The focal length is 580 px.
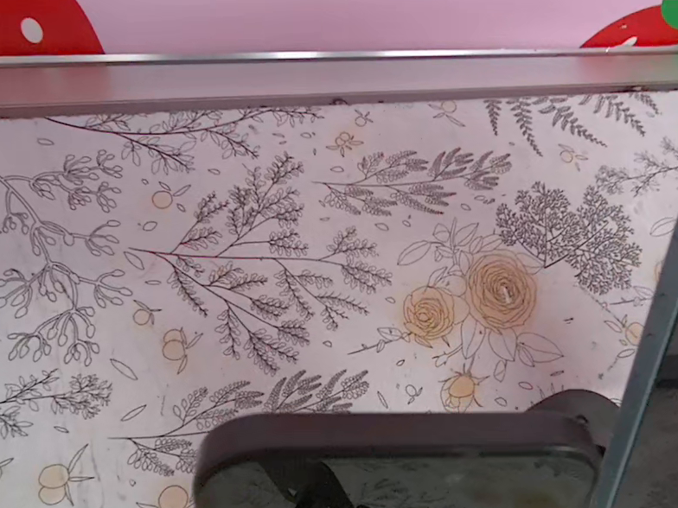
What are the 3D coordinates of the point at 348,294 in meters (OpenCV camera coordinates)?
(0.006, 0.020, 0.288)

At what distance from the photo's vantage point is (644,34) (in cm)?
37.5

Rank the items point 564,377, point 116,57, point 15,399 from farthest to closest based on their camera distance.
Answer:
point 116,57 → point 564,377 → point 15,399

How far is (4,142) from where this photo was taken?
0.980 ft

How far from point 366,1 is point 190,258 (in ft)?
0.522

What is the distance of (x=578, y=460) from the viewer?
94mm

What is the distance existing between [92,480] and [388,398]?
130mm

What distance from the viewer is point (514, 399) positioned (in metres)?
0.276

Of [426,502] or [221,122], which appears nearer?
[426,502]

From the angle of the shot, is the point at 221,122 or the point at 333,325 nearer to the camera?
the point at 333,325

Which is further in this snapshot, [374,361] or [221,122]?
[221,122]

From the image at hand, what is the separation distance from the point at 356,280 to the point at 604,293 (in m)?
0.136

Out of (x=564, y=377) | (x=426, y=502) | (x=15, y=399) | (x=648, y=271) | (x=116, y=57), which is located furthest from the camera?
(x=116, y=57)

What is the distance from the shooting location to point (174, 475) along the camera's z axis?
25.3 centimetres

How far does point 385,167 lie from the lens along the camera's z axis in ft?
1.032

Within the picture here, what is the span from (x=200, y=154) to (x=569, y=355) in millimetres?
211

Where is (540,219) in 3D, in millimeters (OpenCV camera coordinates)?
(112, -17, 313)

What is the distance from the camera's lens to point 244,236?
0.963ft

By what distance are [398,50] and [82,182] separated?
0.186m

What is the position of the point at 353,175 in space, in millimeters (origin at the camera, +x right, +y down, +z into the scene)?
(9, -37, 310)

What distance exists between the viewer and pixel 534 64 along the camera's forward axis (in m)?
0.359

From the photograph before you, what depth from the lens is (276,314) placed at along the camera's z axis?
28.1 cm

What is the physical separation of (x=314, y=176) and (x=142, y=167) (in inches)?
3.24
